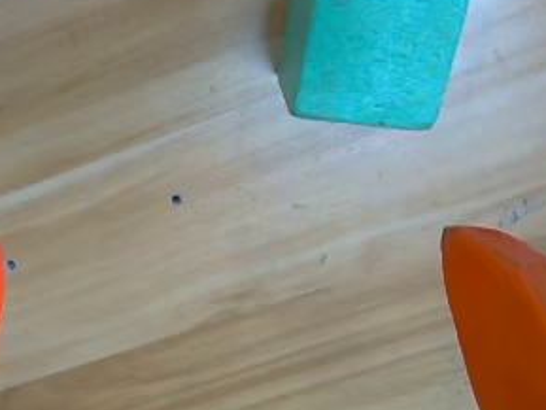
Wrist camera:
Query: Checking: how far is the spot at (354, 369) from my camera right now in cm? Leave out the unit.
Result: 30.2
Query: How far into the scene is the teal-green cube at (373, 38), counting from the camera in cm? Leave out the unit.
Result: 20.1
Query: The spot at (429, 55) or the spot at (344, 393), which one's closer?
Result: spot at (429, 55)
